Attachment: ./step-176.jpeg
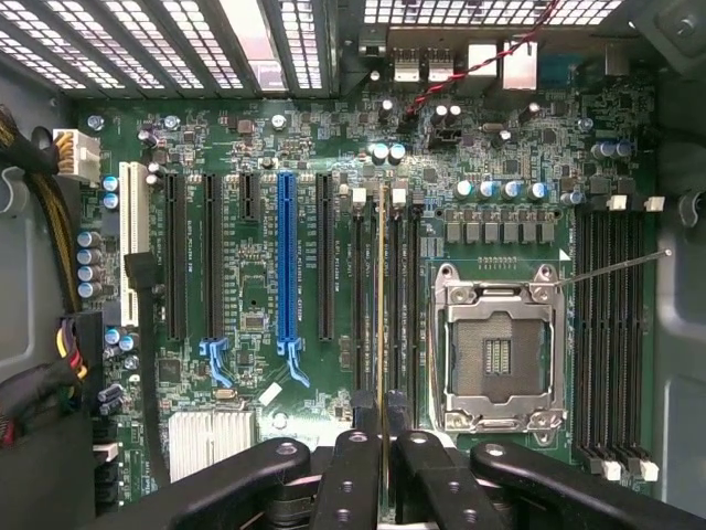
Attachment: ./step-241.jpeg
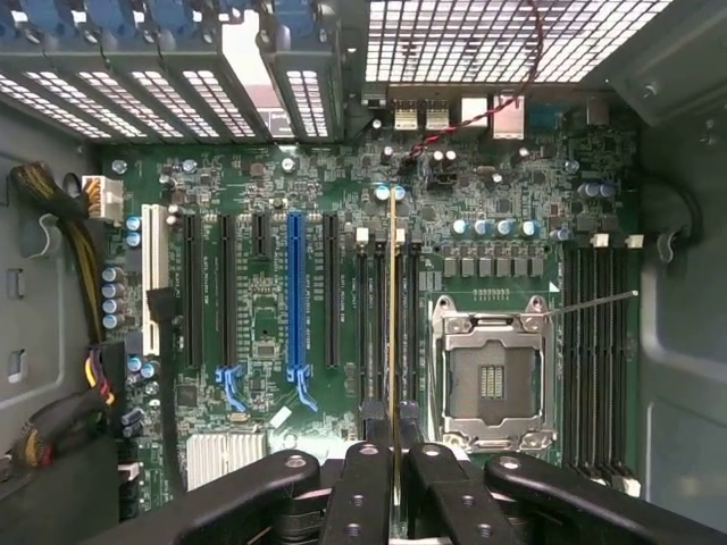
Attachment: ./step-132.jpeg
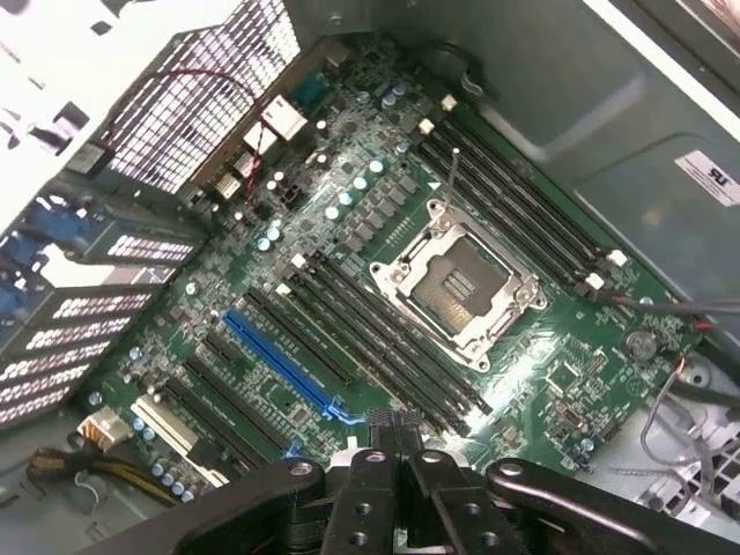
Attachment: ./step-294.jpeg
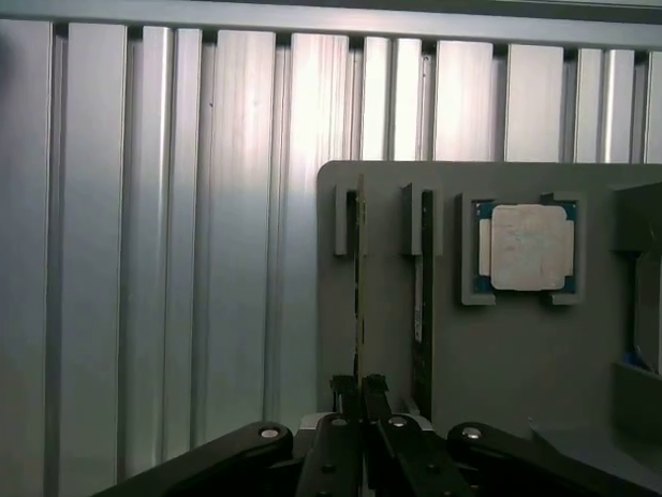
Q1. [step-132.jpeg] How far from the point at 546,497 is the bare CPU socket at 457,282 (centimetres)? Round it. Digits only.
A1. 21

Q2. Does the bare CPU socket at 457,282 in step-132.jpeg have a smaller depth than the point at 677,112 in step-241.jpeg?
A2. No.

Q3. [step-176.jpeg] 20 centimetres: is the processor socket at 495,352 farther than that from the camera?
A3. Yes.

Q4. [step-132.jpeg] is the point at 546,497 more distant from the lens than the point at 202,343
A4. No.

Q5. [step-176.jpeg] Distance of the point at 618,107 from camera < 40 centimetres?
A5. Yes.

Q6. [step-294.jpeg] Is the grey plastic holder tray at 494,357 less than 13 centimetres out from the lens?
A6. No.

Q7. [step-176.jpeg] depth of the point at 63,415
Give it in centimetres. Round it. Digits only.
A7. 20

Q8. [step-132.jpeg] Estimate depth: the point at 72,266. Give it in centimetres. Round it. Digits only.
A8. 20

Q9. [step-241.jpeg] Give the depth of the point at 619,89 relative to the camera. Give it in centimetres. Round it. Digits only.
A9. 22

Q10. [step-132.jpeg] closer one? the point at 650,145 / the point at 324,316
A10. point at 650,145

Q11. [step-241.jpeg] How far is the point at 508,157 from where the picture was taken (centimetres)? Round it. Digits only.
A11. 27

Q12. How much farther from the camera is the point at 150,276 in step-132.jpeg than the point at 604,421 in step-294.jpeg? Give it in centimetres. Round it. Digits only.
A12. 5

